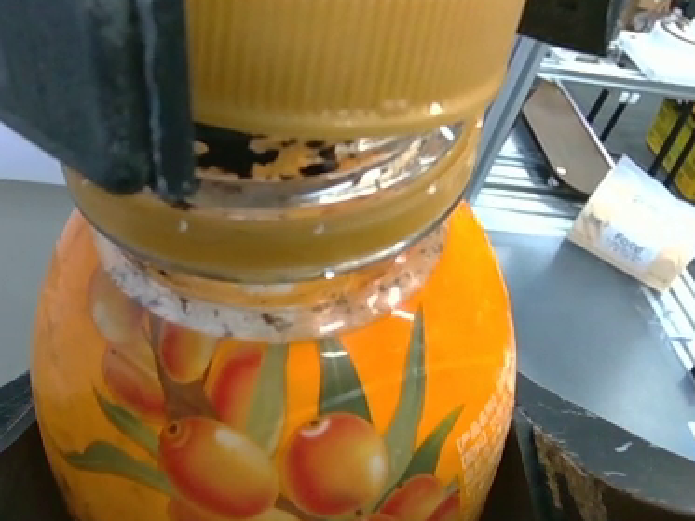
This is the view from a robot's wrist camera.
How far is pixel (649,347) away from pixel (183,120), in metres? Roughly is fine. Approximately 0.90 metres.
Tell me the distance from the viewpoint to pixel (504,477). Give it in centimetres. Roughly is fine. Roughly 10 centimetres.
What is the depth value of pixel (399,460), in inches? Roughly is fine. I'd say 3 inches.
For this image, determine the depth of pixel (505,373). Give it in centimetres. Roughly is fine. Depth: 9 centimetres.
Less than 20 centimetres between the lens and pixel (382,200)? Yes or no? yes
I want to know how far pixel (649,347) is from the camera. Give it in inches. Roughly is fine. Pixel (649,347) sits about 34 inches away.
